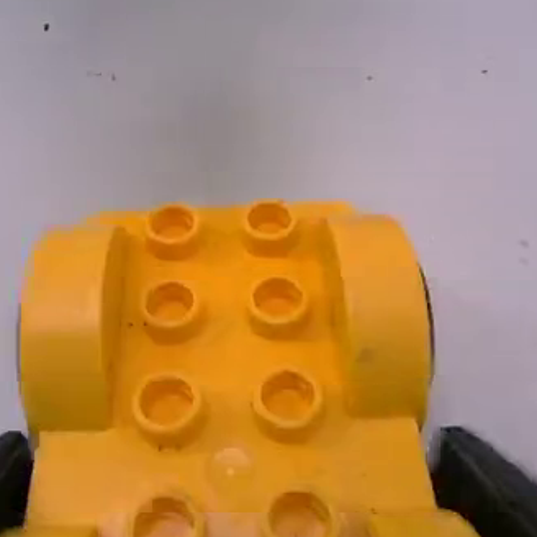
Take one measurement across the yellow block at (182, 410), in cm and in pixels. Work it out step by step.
Actual span ≈ 5.1 cm
Edge pixels: (27, 412), (425, 407)
Apparent span = √((425 - 27)² + (412 - 407)²) = 398 px
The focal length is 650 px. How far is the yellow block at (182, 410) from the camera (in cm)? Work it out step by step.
Distance = focal length × actual span / apparent span = 650 × 5.1 / 398 = 8.3 cm
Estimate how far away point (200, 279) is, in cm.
9.7
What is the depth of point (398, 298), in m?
0.08
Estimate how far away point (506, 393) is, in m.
0.11
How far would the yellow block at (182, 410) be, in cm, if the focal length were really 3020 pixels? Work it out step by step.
Distance = focal length × actual span / apparent span = 3020 × 5.1 / 398 = 38.7 cm
